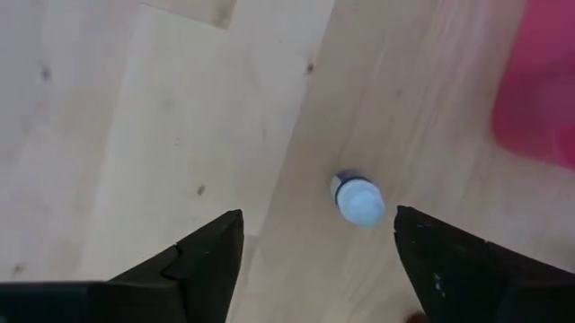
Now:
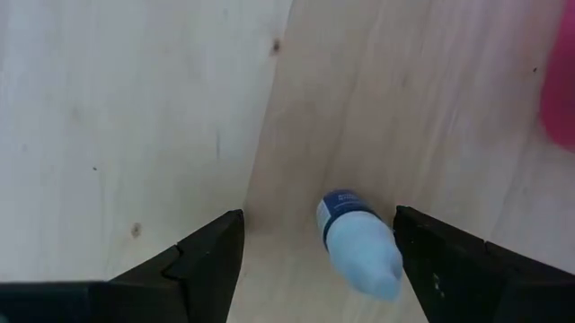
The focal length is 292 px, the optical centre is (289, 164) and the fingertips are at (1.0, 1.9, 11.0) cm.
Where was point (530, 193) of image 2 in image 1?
[483, 183]
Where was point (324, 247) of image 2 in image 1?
[335, 204]
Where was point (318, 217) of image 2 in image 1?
[331, 186]
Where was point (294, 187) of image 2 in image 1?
[314, 165]
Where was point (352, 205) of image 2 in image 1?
[355, 177]
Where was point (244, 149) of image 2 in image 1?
[281, 138]
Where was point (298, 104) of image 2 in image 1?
[323, 106]
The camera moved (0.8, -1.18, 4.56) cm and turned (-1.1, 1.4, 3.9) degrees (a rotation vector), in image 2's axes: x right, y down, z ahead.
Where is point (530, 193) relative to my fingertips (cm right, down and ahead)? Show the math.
Same point in image 1: (483, 183)
Lens distortion: small
Without the rotation = (483, 183) rotated by (1.1, -1.4, -3.9) degrees = (473, 164)
Parallax in x = 473 − 530 = -57 px
Pixels from centre = 473 − 289 = 184 px
Depth = (focal length × move right − pixels from centre × move ahead) / parallax = (292 × 0.8 − 184 × 4.56) / (-57) = (233.6 − 839.04) / (-57) = -605.44 / (-57) = 10.6 cm
Right of the camera ≈ 8.9 cm
Down from the camera ≈ 1.1 cm
Offset = (right, down, depth) − fingertips = (8.9, 1.1, 10.6) − (1.0, 1.9, 11.0) = (7.9, -0.8, -0.4) cm
If I closed now, would that point be between the fingertips? no
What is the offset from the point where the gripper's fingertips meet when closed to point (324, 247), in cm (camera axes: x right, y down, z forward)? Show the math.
Same point in image 1: (335, 204)
Lens distortion: small
Without the rotation = (335, 204) rotated by (1.1, -1.4, -3.9) degrees = (330, 195)
Parallax in y = 195 − 247 = -52 px
Pixels from centre = 195 − 164 = 31 px
Depth = (focal length × move down − pixels from centre × move ahead) / parallax = (292 × (-1.18) − 31 × 4.56) / (-52) = (-344.56 − 141.36) / (-52) = -485.92 / (-52) = 9.3 cm
Right of the camera = (x − centre x) × depth / focal length = (324 − 289) × 9.3 / 292 = 1.1 cm
Down from the camera = (y − centre y) × depth / focal length = (247 − 164) × 9.3 / 292 = 2.6 cm
Offset = (right, down, depth) − fingertips = (1.1, 2.6, 9.3) − (1.0, 1.9, 11.0) = (0.1, 0.7, -1.7) cm
If I closed now, would that point be between the fingertips? yes
